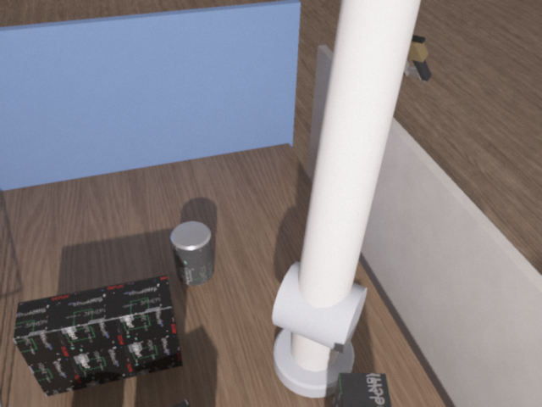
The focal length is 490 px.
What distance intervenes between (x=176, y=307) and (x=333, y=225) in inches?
17.07

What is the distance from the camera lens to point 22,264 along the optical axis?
988mm

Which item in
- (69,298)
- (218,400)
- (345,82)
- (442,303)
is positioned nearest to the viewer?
(345,82)

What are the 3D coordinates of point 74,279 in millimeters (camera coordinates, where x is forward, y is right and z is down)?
(963, -386, 149)

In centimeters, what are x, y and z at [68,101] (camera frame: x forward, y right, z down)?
(106.8, -44.1, -22.2)

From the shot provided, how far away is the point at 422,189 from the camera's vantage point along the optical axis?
0.862 meters

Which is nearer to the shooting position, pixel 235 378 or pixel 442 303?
pixel 235 378

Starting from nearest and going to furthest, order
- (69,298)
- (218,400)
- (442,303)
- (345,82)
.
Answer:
1. (345,82)
2. (69,298)
3. (218,400)
4. (442,303)

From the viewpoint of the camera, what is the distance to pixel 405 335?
103.2 centimetres

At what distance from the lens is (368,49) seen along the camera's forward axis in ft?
1.605

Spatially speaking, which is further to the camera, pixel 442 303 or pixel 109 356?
pixel 442 303

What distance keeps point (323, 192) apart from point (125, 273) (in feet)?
1.774

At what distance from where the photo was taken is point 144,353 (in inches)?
30.55

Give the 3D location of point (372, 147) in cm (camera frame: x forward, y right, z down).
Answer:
(55.1, 11.4, -6.3)

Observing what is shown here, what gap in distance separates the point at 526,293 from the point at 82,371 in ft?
2.169

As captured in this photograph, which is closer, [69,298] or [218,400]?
[69,298]

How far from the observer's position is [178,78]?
111.1 cm

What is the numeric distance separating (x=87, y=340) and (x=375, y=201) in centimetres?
62.6

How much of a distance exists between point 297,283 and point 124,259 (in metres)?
0.452

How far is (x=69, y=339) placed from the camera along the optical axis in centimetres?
70.7

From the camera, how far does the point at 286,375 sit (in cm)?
78.3

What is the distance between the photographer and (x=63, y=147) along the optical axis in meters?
1.133

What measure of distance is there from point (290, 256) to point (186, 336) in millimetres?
272
